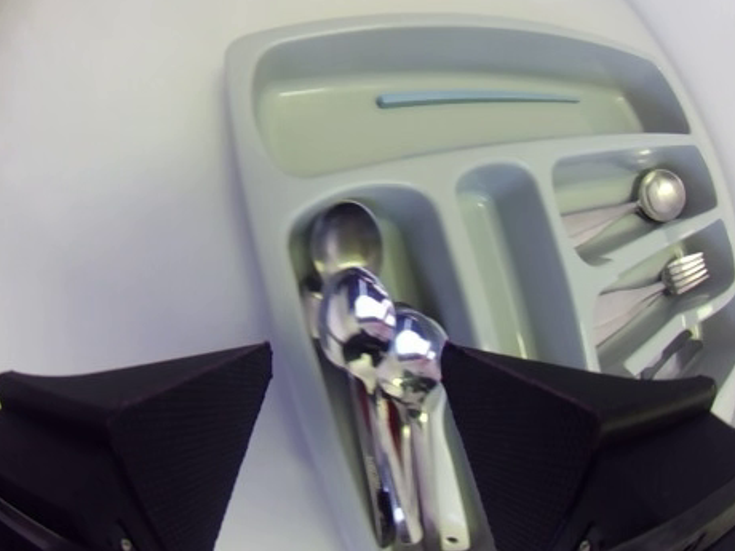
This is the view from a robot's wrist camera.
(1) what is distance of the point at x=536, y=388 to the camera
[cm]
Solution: 6.3
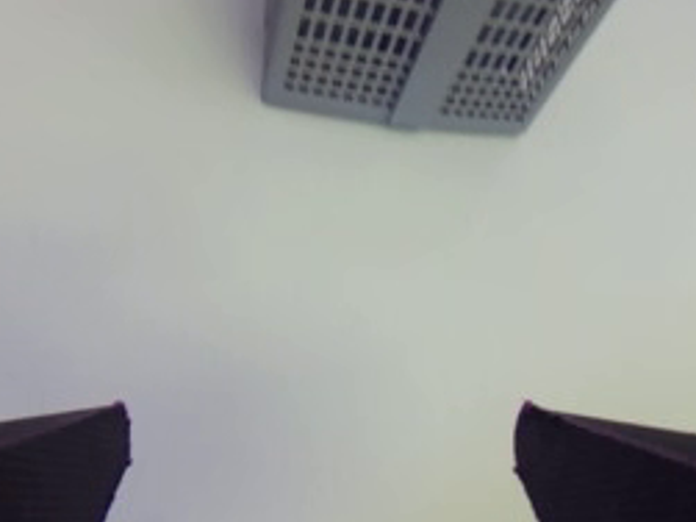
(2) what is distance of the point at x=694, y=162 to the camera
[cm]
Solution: 37.1
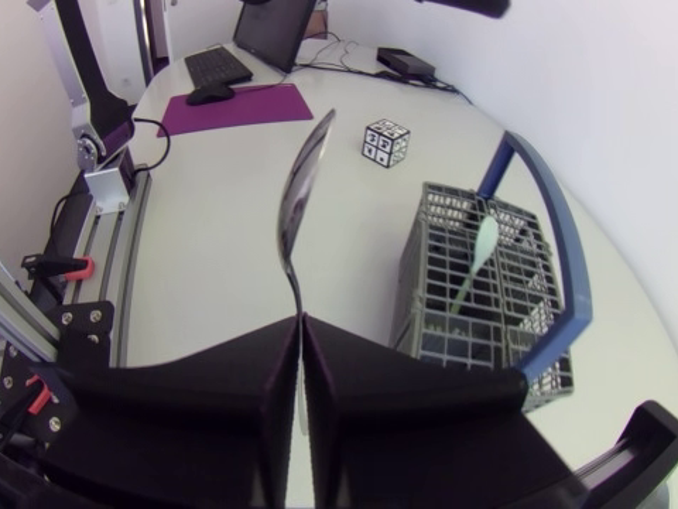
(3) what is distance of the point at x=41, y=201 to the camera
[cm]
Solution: 122.6
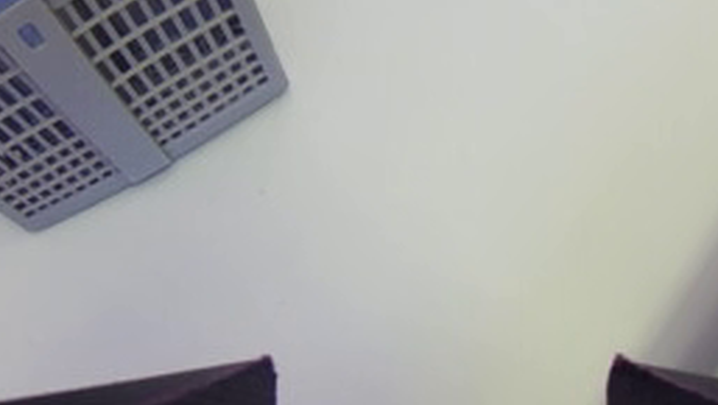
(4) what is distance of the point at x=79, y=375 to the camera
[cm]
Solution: 24.2
